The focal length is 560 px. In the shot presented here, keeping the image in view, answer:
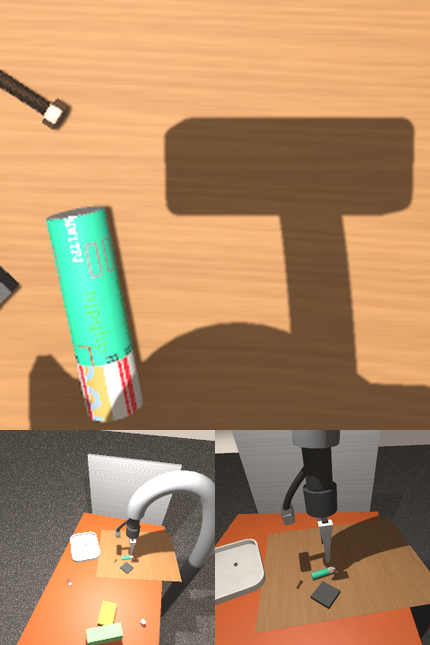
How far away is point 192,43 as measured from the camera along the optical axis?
172mm

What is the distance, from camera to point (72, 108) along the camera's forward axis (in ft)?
0.565

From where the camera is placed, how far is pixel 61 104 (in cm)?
16.7

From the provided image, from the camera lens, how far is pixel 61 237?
16.1cm

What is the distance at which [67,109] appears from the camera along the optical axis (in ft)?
0.553

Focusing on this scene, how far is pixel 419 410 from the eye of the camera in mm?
198
